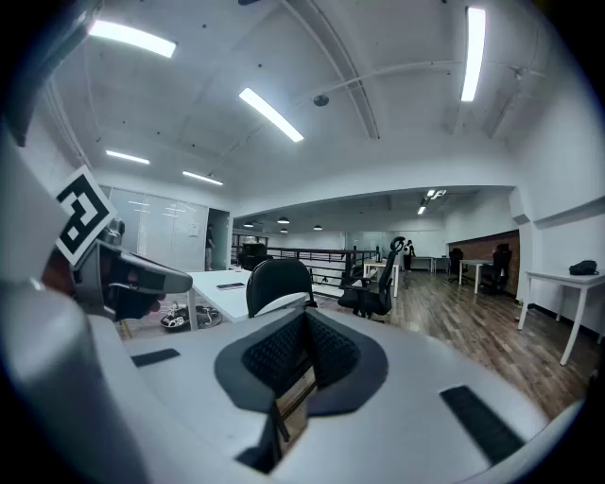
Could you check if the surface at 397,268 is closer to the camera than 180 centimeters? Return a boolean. False
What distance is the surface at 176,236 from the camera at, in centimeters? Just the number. 391.8
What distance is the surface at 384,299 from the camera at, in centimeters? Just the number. 132.8
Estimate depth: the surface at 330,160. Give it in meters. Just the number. 3.195
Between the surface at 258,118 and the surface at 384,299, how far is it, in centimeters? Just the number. 405.9
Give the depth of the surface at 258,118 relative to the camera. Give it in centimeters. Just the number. 258.3
